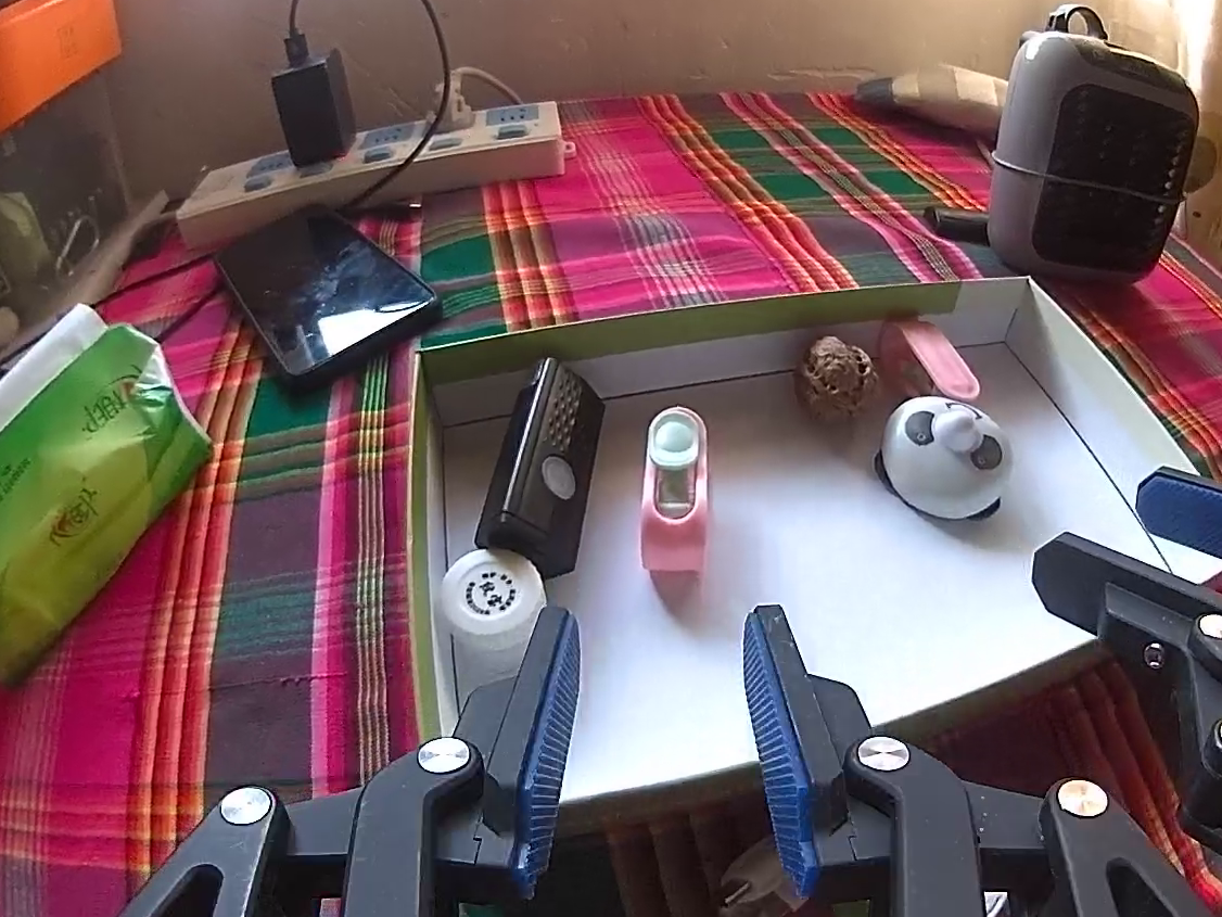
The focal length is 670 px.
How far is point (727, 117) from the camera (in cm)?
44.8
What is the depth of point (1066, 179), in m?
0.258
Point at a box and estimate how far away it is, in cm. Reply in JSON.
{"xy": [909, 608], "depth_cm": 18.3}
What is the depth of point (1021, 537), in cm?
19.8
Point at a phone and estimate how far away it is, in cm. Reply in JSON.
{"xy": [325, 298], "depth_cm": 27.1}
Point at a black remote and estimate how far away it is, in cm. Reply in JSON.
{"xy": [536, 505], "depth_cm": 17.6}
